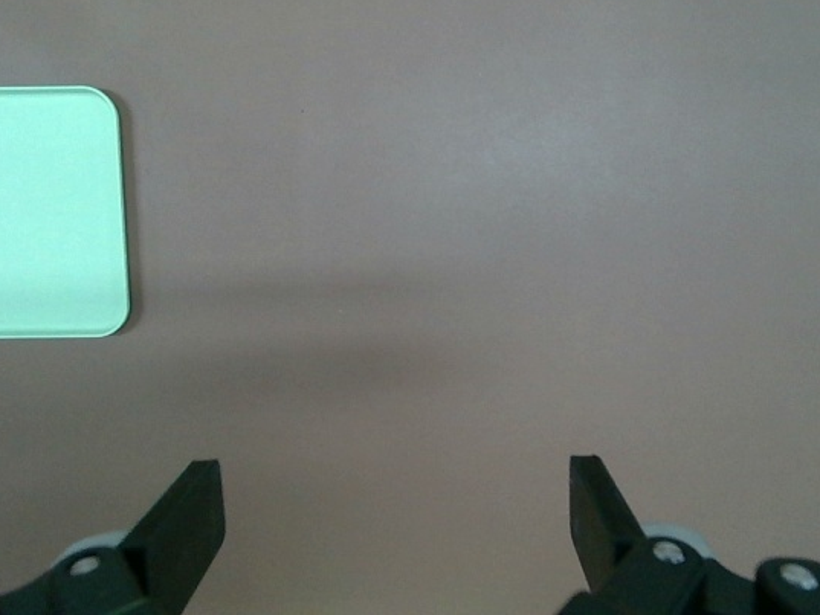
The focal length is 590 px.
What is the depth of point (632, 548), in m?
0.111
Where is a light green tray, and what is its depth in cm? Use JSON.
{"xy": [32, 176], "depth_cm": 62.3}
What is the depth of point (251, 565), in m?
0.668
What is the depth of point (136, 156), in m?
0.625
